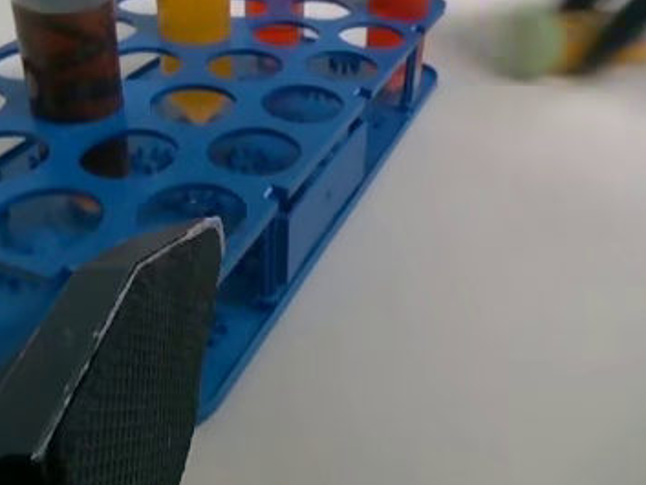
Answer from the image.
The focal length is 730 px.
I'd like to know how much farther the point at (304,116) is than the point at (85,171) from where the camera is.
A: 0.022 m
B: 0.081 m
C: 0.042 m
C

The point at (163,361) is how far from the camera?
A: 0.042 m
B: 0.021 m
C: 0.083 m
C

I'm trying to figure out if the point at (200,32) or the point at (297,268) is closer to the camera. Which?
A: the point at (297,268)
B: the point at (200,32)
A

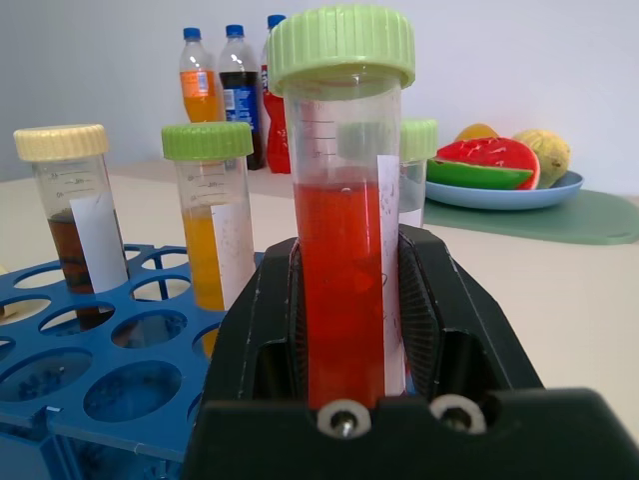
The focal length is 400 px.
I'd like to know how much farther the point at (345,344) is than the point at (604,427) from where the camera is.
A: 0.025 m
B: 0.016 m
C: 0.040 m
C

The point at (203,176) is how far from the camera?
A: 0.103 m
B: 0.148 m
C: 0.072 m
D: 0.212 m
B

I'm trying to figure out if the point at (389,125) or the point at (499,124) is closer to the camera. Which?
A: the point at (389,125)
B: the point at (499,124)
A

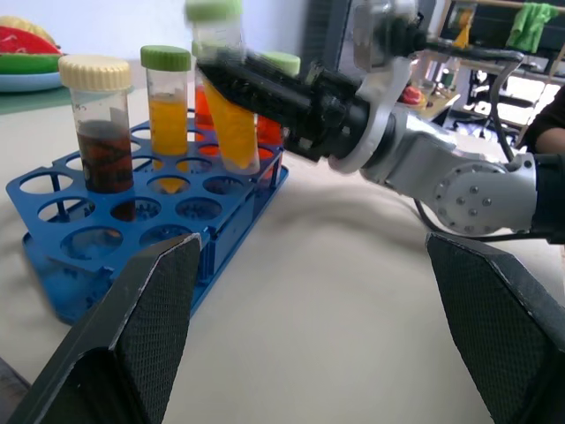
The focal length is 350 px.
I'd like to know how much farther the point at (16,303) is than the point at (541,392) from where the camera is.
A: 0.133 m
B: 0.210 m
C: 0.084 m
A

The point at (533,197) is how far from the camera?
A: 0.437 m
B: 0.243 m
B

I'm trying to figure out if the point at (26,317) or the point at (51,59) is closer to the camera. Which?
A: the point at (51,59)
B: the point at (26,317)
B

